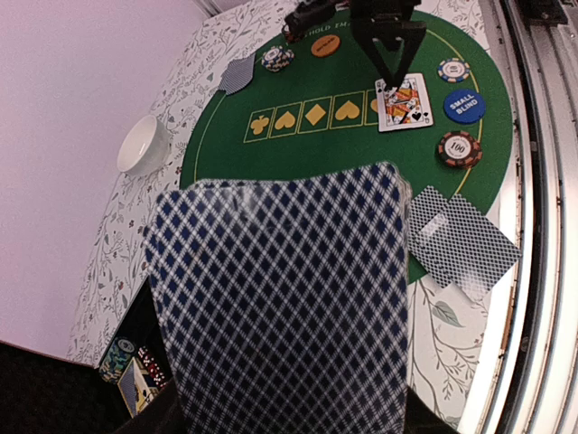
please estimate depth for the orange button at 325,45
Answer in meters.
0.425
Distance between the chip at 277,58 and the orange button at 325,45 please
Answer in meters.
0.078
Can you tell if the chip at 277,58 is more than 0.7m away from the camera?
no
